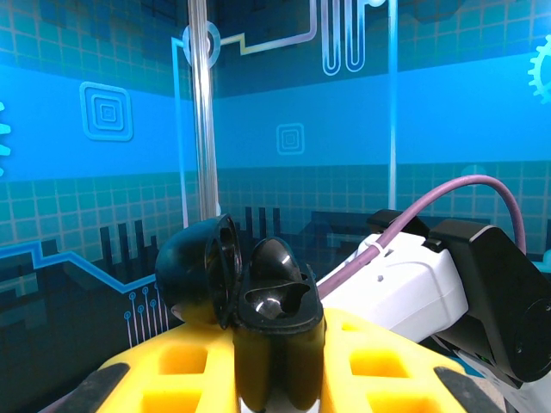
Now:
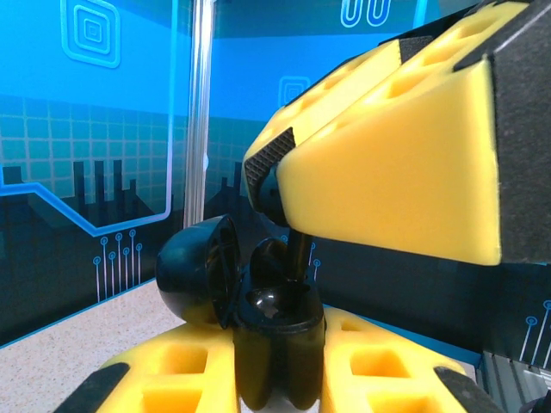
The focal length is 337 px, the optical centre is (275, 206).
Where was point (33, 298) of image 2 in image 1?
[73, 357]
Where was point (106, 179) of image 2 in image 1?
[129, 239]
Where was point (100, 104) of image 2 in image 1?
[118, 174]
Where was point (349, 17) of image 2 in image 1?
[331, 66]
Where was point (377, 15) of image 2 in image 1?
[355, 62]
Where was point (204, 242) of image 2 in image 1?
on the gripper
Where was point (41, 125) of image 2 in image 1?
[71, 200]
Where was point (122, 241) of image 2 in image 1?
[149, 294]
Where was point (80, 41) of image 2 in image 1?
[98, 123]
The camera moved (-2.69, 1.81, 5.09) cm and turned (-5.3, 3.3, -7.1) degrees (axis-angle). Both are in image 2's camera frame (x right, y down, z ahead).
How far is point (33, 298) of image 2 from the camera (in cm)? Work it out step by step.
Match in image 1: (73, 357)
Lens distortion: small
Without the rotation = (73, 357) rotated by (5.3, -3.3, 7.1) degrees = (37, 299)
Disparity in x = 37 - 33 = 4 px, too small to triangulate
Estimated depth ~ 60.1 cm
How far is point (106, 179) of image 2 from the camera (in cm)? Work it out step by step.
Match in image 1: (129, 239)
Lens distortion: small
Without the rotation = (129, 239) rotated by (5.3, -3.3, 7.1) degrees = (105, 188)
Disparity in y = 188 - 179 = 9 px, too small to triangulate
Estimated depth ~ 68.8 cm
